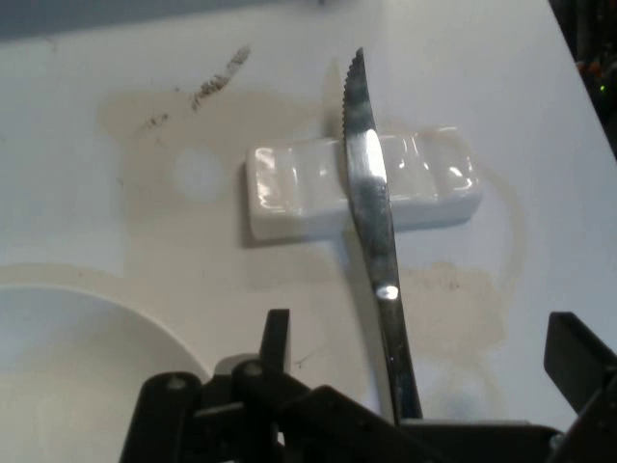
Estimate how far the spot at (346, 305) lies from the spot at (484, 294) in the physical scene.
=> 6.0 cm
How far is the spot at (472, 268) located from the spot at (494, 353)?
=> 3.7 cm
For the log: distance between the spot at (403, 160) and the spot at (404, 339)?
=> 7.8 cm
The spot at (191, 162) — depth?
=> 27.4 cm
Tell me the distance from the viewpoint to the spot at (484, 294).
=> 25.2 cm
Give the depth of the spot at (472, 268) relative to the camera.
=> 25.7 cm
